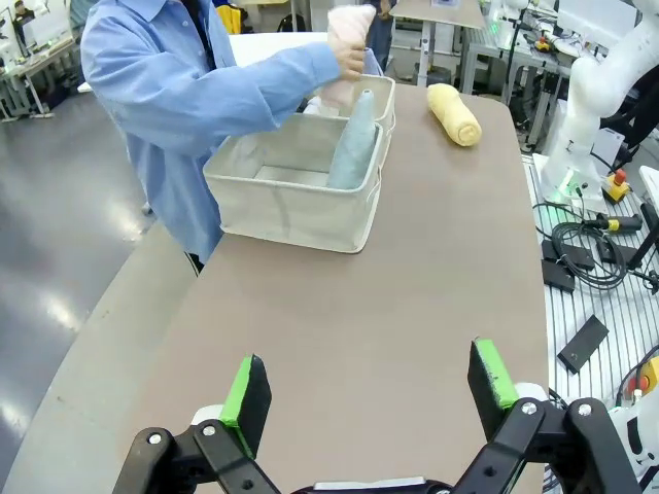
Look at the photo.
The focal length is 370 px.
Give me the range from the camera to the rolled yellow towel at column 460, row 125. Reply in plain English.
Close to 80.7 cm.
